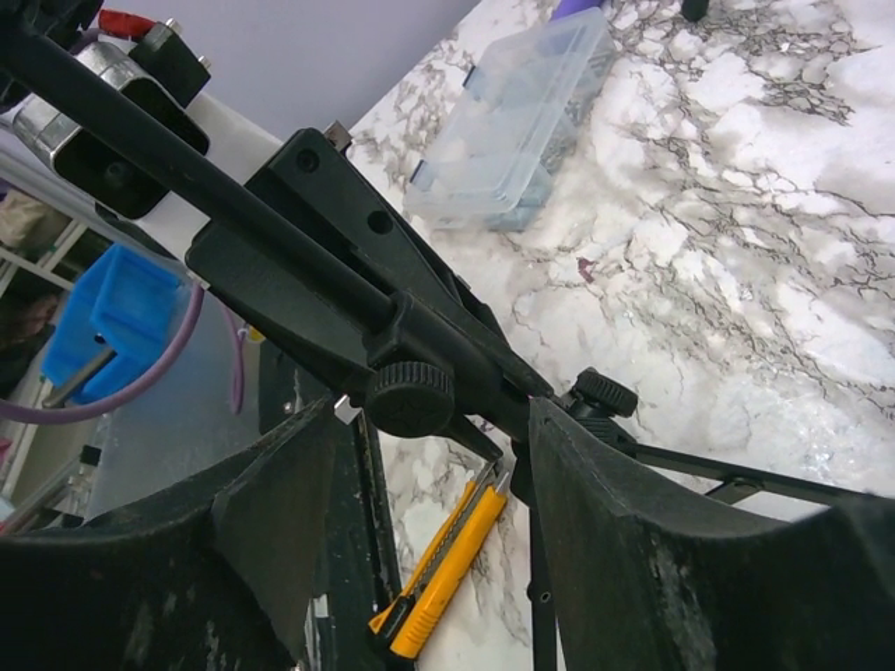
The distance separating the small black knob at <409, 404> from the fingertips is 20mm.
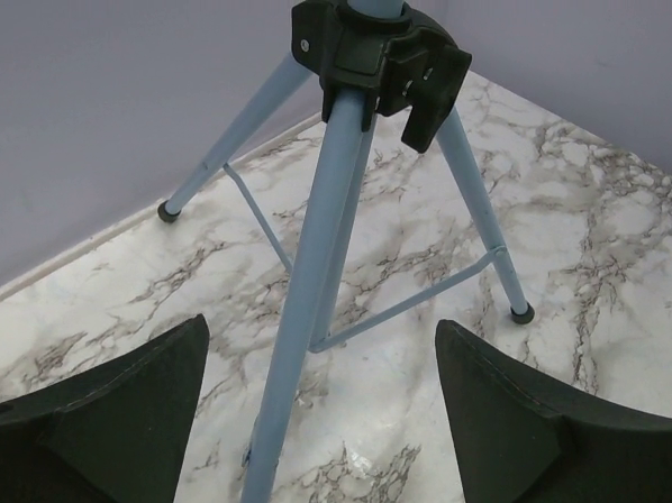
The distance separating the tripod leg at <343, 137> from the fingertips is 66mm.
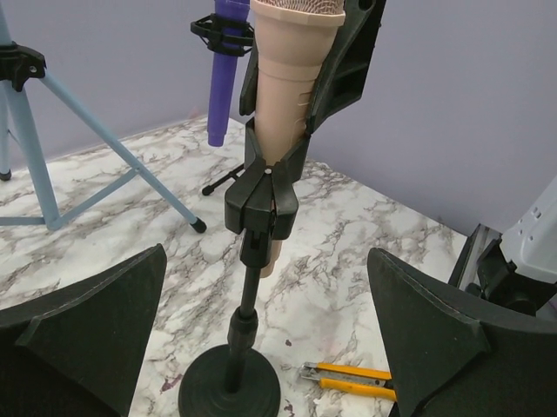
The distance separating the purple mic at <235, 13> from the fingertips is 394mm.
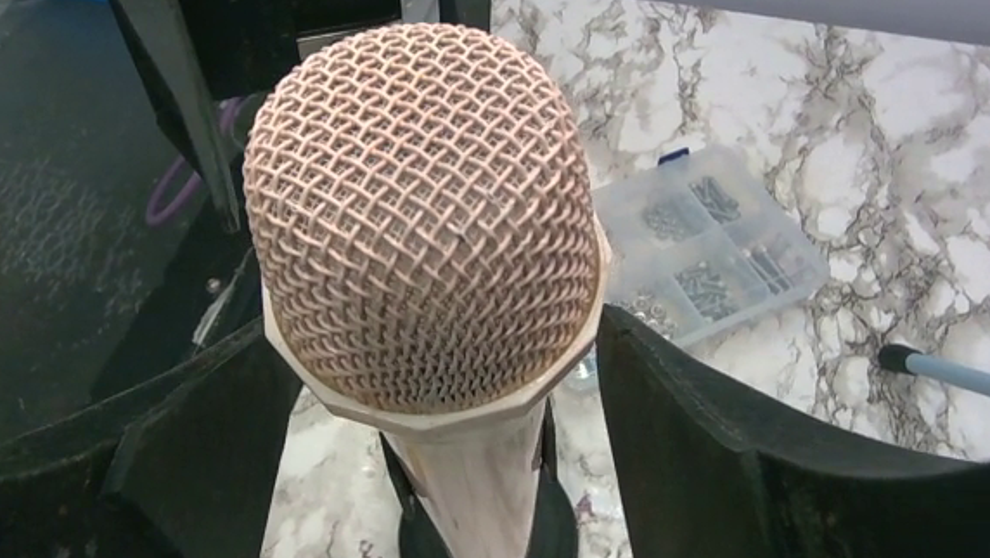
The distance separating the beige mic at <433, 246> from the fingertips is 63mm.
